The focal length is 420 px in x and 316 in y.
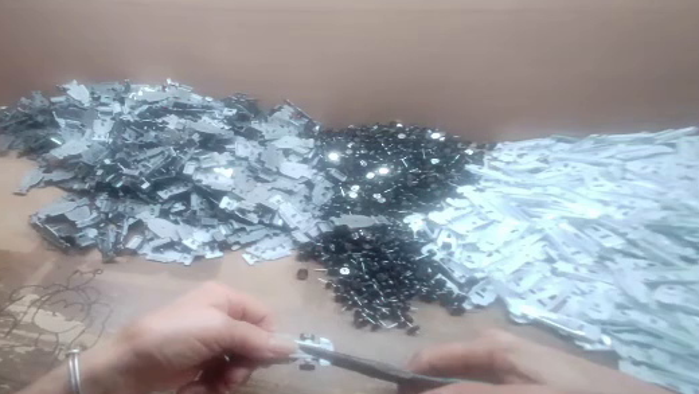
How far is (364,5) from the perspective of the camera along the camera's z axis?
1.538 feet

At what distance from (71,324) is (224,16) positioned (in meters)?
0.46

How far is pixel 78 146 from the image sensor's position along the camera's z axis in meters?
0.43

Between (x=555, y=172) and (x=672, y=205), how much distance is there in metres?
0.10

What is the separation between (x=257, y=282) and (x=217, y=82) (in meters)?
0.36

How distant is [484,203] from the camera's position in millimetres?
495

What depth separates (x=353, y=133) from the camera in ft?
1.83

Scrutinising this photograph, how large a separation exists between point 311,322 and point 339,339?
0.085 feet

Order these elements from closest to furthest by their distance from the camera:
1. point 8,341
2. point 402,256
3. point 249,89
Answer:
point 8,341 → point 402,256 → point 249,89

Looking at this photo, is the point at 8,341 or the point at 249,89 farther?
the point at 249,89

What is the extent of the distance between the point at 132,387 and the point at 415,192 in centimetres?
38.0

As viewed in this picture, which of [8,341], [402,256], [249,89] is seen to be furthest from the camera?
[249,89]

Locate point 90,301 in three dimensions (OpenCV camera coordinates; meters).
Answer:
(-0.216, 0.119, 0.311)

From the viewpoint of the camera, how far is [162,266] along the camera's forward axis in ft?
1.18

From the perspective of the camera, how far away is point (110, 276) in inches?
13.23

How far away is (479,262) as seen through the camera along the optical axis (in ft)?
1.42

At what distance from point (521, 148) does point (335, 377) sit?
1.500 ft

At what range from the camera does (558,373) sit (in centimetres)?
23.9

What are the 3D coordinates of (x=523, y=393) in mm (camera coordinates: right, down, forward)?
(76, 124, 231)

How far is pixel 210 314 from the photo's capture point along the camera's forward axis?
21.1cm

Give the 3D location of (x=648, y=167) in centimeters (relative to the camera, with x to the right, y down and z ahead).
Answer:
(30.7, -4.2, 59.2)
